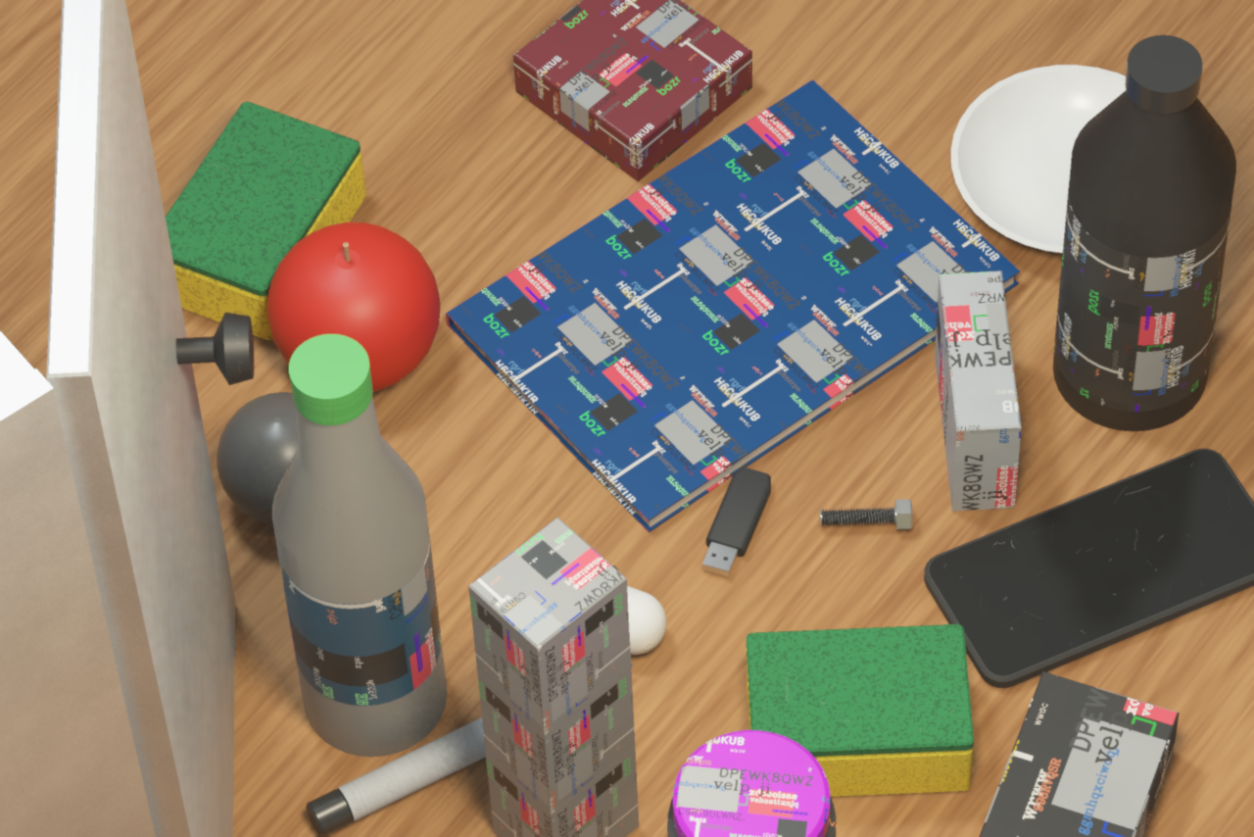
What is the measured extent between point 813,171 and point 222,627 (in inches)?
14.37

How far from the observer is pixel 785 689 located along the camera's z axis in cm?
175.6

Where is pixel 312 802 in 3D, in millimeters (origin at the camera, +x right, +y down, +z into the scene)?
(-128, 155, 1760)

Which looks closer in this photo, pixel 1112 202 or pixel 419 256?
pixel 1112 202

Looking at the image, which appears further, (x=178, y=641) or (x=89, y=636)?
(x=178, y=641)

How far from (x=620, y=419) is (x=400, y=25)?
25.6 centimetres

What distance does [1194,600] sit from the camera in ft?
5.945

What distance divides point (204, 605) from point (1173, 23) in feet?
1.906

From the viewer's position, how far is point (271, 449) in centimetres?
181.3

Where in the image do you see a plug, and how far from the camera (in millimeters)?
[736,519], 1841 millimeters

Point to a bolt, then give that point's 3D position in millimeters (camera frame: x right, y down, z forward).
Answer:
(870, 516), at (103, 41, 1840)

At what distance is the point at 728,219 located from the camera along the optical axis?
1.934 metres

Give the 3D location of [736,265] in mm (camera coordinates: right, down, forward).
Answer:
(48, -68, 1919)

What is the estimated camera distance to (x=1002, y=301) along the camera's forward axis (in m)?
1.839

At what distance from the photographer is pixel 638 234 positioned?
75.99 inches

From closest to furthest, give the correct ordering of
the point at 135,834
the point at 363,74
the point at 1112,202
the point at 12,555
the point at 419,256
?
the point at 12,555 → the point at 135,834 → the point at 1112,202 → the point at 419,256 → the point at 363,74

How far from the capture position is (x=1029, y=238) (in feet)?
6.298

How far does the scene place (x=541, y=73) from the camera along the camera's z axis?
77.29 inches

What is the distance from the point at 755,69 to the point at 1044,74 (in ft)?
0.439
